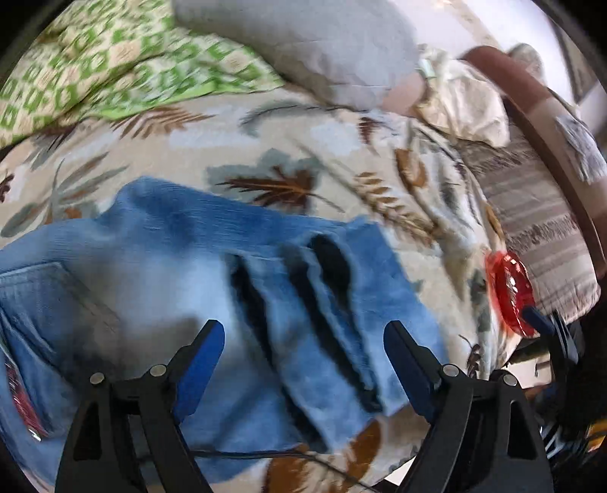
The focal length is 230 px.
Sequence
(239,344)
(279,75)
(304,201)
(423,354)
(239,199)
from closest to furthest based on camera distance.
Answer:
(423,354) < (239,344) < (239,199) < (304,201) < (279,75)

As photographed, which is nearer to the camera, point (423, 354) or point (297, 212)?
point (423, 354)

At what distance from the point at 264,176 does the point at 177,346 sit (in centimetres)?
19.4

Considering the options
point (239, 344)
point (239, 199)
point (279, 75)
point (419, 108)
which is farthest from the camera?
point (419, 108)

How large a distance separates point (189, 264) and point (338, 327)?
0.348 feet

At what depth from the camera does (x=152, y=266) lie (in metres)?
0.128

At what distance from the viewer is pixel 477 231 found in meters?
0.412

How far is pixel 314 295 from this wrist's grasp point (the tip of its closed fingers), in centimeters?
2.8

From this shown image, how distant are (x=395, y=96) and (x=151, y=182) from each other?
0.650 m

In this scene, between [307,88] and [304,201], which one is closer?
[304,201]

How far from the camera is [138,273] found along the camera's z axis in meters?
0.121

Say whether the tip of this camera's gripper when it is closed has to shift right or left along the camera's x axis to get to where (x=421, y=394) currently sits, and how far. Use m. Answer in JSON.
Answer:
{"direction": "right", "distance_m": 0.043}

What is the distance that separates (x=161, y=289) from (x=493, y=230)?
630mm

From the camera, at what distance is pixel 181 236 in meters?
0.144

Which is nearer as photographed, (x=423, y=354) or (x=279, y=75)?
(x=423, y=354)

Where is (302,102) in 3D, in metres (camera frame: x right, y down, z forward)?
(0.001, -0.289, 0.355)

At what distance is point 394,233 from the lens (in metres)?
0.287

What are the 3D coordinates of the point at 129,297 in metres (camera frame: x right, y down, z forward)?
(-0.107, 0.023, 0.115)

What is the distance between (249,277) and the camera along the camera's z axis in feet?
0.512

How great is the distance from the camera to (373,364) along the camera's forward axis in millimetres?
141

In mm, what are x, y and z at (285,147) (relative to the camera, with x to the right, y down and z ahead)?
(-22, -148, 280)

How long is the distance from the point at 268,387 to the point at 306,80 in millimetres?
473

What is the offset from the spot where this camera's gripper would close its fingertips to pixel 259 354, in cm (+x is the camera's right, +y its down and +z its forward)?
(-2.8, 2.8, 1.6)

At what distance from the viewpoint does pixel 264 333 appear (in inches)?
5.88

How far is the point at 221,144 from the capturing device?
0.801ft

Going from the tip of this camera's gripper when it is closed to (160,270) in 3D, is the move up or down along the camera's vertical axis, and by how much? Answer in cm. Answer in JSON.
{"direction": "up", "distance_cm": 2.8}

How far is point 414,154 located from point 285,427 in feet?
1.703
